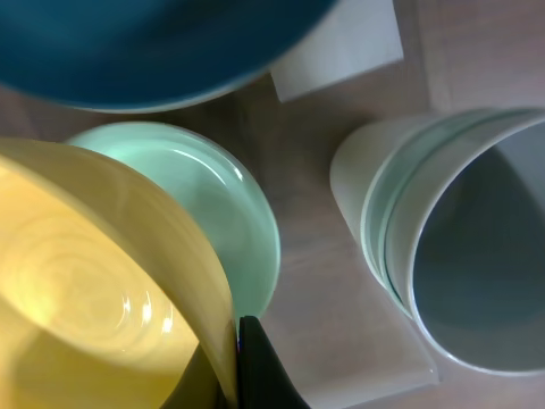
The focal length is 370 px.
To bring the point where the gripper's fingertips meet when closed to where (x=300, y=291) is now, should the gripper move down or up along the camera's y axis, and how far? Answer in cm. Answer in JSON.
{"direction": "down", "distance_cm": 2.4}

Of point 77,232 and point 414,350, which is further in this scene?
point 414,350

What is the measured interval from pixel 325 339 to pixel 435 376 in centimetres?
9.1

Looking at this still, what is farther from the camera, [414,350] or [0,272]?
[414,350]

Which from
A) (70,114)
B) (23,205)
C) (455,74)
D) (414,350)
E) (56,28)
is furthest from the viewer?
(414,350)

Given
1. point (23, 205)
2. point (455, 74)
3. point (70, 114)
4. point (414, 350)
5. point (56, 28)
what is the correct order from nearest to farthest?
point (23, 205) < point (56, 28) < point (70, 114) < point (455, 74) < point (414, 350)

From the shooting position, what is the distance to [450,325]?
12.5 cm

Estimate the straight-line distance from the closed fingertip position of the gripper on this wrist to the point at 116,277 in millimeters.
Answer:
50

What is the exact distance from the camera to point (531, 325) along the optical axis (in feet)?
0.417

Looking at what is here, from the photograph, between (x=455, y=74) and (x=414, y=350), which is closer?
(x=455, y=74)

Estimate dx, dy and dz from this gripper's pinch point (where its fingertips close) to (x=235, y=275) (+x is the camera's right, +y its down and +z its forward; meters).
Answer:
(-0.012, 0.008, 0.122)

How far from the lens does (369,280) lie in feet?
0.826

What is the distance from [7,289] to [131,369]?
51 mm

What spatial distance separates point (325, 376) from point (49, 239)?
0.223m

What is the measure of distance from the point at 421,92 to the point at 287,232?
0.371 feet

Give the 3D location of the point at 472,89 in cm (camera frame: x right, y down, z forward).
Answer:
(11.6, -6.7, 22.5)

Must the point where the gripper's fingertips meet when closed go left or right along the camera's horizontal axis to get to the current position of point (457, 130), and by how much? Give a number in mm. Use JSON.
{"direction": "right", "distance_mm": 64}

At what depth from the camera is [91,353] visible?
0.414ft

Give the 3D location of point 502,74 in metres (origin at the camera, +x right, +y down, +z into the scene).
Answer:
(0.132, -0.075, 0.225)

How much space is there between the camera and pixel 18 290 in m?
0.119

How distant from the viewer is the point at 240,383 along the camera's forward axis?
7.0 cm

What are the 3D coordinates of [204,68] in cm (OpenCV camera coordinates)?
(-2.6, -5.2, 14.1)

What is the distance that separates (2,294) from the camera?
119 millimetres

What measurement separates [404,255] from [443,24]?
0.536 ft

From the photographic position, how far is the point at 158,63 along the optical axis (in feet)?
0.509

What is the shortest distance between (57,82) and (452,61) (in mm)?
206

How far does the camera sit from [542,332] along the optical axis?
12.5 centimetres
